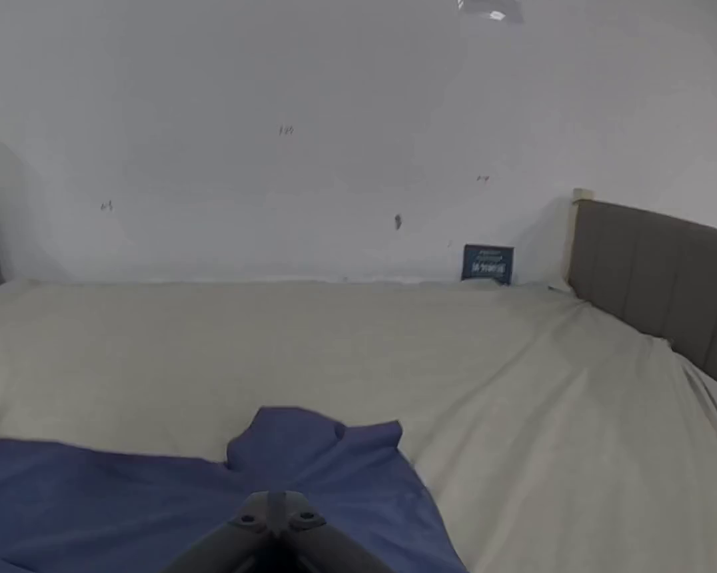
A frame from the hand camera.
measured depth of the point at column 422, row 206 ... 116.9 centimeters.
the point at column 114, row 471 / the point at column 422, row 206 distance ... 107.1 centimeters.
the point at column 542, row 305 depth estimate ... 94.7 centimeters.
